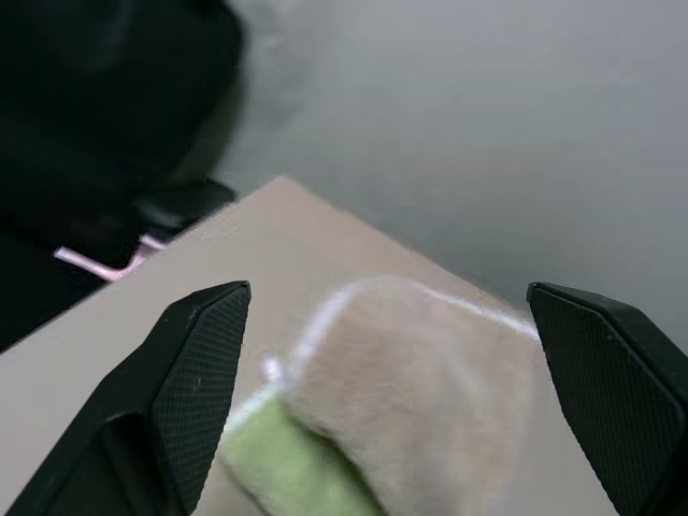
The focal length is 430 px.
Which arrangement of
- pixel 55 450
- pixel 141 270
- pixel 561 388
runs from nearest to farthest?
pixel 55 450 < pixel 561 388 < pixel 141 270

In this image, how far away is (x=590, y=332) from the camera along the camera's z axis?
0.079 metres

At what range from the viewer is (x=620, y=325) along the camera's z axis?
2.88 inches

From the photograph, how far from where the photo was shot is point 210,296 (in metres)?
0.086

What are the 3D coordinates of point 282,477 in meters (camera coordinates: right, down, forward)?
(-0.033, 0.109, 0.214)

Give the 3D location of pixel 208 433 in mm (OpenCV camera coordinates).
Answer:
(-26, 31, 78)

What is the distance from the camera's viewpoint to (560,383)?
0.091 metres

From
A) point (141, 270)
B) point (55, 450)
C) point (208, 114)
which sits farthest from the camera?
point (208, 114)

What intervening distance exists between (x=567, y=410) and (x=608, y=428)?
0.049ft

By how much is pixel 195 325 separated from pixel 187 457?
0.85 inches

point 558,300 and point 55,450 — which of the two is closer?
point 55,450

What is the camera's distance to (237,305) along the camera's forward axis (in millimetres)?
98

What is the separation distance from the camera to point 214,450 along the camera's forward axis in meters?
0.081

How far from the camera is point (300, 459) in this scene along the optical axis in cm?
22.3

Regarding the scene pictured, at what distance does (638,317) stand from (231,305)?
80 mm

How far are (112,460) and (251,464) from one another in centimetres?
17.3

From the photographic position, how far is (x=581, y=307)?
83mm

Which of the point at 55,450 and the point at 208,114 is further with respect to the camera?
the point at 208,114

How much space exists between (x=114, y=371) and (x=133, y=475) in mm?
15

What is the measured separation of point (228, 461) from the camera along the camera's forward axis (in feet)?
0.697

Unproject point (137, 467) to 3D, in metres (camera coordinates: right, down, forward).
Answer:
(-0.031, 0.030, 0.061)

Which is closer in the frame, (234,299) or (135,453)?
(135,453)

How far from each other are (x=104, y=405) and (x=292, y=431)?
0.185m
